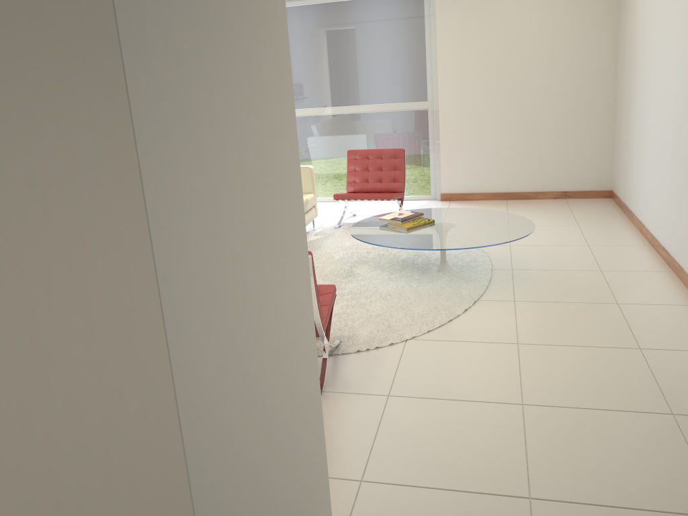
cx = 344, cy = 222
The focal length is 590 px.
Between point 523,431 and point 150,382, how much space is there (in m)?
2.24

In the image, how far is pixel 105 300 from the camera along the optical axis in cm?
106

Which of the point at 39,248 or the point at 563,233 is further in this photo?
the point at 563,233

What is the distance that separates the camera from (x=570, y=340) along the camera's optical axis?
3709mm

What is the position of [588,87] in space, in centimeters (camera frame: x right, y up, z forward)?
(287, 159, 698)

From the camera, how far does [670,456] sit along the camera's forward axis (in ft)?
8.50

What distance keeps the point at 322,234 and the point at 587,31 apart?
12.6 ft

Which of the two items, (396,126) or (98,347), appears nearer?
(98,347)

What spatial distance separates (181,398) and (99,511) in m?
0.34

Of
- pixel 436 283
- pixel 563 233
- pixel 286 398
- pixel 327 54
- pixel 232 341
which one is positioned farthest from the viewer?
pixel 327 54

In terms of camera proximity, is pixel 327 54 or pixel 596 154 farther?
pixel 327 54

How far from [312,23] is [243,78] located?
6.63 metres

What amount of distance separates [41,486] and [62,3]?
3.11ft

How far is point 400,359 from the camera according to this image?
364cm

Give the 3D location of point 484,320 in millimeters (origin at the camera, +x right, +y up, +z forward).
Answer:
(967, -669, 4088)

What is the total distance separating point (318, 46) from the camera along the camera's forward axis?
768 cm

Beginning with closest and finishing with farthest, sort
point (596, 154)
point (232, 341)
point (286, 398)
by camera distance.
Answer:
point (232, 341)
point (286, 398)
point (596, 154)

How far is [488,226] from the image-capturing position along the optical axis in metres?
4.88

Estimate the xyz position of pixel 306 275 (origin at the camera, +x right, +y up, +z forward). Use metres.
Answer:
(-0.12, -0.16, 1.81)

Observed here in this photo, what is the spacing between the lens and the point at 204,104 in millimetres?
1192

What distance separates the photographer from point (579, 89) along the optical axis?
7008 mm

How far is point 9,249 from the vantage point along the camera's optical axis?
3.55ft

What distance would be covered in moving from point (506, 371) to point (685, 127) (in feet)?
8.07
